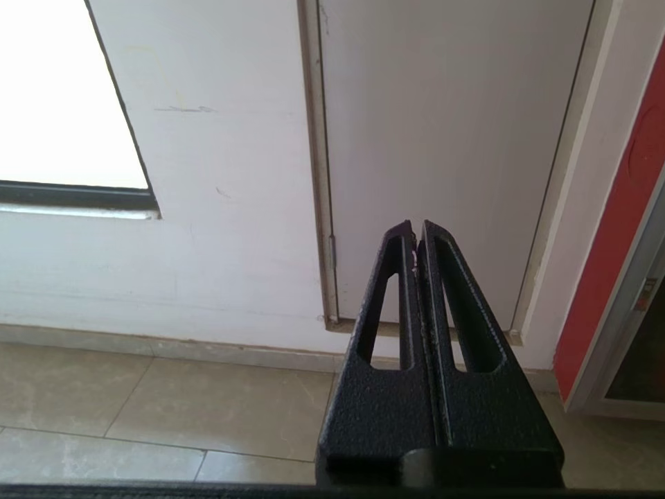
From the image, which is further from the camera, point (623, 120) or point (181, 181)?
point (181, 181)

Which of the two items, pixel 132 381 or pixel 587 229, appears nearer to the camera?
pixel 587 229

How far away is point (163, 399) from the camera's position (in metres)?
1.457

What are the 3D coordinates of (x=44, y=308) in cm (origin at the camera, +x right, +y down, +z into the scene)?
(-95.3, 19.9, 159.3)

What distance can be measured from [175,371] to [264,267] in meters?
0.539

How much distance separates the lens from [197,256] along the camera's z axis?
1303mm

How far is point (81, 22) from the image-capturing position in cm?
105.8

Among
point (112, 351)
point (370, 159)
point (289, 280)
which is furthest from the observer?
point (112, 351)

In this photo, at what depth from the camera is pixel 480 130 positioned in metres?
0.955

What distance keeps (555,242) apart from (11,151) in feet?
4.799

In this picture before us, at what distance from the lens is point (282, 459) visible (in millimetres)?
1258

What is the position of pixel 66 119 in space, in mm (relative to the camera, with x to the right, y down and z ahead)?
(-677, -332, 1226)

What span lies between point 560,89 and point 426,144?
0.293 metres

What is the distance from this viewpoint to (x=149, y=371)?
1543 mm

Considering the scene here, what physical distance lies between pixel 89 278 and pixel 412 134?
42.68 inches

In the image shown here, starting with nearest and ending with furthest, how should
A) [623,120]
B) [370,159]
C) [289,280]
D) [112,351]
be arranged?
[623,120]
[370,159]
[289,280]
[112,351]

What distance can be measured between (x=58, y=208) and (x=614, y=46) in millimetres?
1405

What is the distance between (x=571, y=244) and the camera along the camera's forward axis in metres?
1.027

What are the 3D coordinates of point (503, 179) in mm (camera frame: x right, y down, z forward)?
(392, -161, 1007)

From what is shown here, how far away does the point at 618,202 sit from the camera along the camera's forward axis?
0.882 m

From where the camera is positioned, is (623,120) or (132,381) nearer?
(623,120)

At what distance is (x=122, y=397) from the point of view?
1.480 metres

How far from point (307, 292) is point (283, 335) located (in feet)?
0.684
